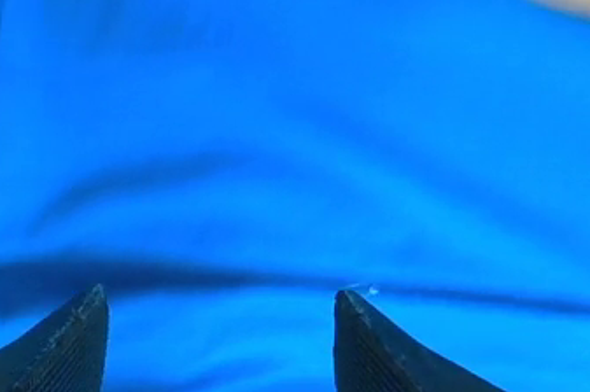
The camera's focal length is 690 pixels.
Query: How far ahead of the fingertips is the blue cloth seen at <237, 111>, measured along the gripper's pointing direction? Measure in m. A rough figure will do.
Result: ~0.08 m
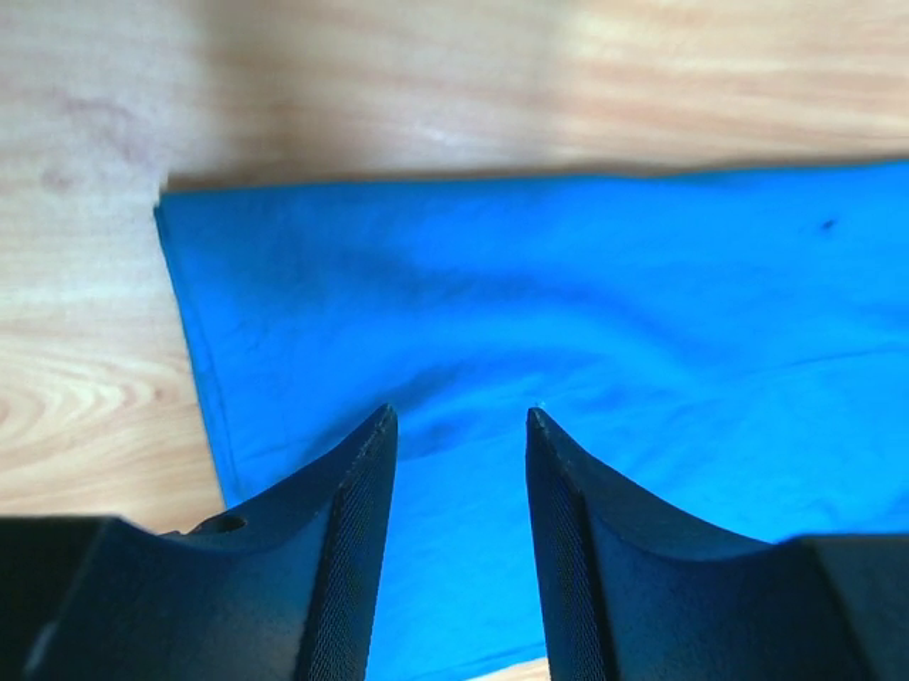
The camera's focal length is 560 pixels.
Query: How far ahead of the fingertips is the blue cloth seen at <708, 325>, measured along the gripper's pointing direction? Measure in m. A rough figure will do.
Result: ~0.09 m
